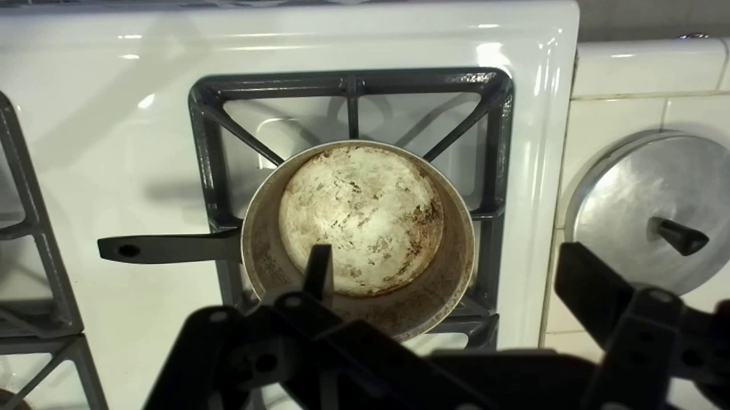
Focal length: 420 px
Can you tell how far the silver lid at pixel (632, 193) is from the camera in cm? No need to be exact.
Answer:
I'd estimate 36 cm.
quick q: the stove at pixel (97, 131) under 80 cm from the cam? Reply YES or NO.
Answer:
YES.
distance from camera to the point at (511, 155) in cm? No need to be exact.
Answer:
Around 36 cm.
The point at (689, 81): less than 20 cm from camera? Reply YES or NO.
Answer:
NO.
What distance separates the pan at pixel (365, 222) from the camera in cm? No need to be exact.
Answer:
Around 34 cm.
